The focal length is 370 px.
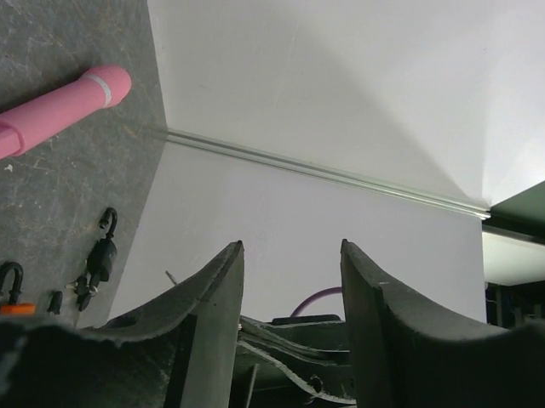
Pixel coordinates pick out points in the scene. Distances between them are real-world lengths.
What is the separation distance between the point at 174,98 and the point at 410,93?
1.641 ft

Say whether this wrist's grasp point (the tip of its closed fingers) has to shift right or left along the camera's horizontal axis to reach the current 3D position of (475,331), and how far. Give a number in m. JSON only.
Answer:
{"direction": "right", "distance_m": 0.027}

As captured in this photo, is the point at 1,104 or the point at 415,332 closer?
the point at 415,332

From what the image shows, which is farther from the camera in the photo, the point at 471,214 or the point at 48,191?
the point at 471,214

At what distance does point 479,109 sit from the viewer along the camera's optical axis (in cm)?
69.0

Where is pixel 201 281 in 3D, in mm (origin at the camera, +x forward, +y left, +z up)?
(103, 19, -21)

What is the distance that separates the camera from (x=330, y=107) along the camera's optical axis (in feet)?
2.52

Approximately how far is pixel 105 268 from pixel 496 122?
30.41 inches

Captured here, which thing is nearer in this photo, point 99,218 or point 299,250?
point 99,218

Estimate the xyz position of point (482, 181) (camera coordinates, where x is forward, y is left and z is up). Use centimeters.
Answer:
(93.1, -55.3, 6.0)

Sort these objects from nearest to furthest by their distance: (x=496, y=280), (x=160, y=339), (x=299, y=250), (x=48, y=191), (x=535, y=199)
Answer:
(x=160, y=339), (x=48, y=191), (x=299, y=250), (x=535, y=199), (x=496, y=280)

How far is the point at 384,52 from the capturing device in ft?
2.00

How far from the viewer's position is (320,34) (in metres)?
0.60

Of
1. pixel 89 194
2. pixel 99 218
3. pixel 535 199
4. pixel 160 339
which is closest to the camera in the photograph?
pixel 160 339

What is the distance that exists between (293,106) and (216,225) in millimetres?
344

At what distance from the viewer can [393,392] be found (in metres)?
0.07

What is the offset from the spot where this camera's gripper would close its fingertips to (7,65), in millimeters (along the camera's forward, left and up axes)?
(158, 219, 129)

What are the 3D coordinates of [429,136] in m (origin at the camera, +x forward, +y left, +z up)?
(0.797, -0.350, 0.151)

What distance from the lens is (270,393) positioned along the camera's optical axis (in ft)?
0.69

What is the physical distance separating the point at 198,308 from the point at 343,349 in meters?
0.17

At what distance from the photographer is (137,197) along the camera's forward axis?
0.78m

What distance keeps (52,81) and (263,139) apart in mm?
592

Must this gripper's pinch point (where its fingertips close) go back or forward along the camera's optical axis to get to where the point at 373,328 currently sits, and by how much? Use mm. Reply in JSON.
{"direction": "back", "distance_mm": 62}

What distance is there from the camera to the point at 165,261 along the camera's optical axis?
0.87 m

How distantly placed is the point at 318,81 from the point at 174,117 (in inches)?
14.86

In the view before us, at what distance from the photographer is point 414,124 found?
0.77 meters

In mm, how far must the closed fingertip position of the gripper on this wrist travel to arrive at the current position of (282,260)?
778
